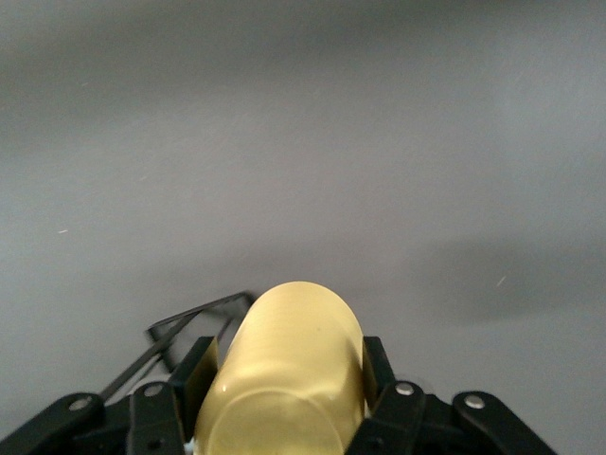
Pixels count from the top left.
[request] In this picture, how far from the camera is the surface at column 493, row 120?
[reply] Approx. 318 mm.
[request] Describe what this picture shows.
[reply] A black gripper holds a shiny yellow cup-like object in front of a plain grey surface, with a thin black frame-like object behind it on the left.
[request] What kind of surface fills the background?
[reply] A plain, smooth grey surface
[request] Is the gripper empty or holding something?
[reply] The gripper is holding something between its fingers.
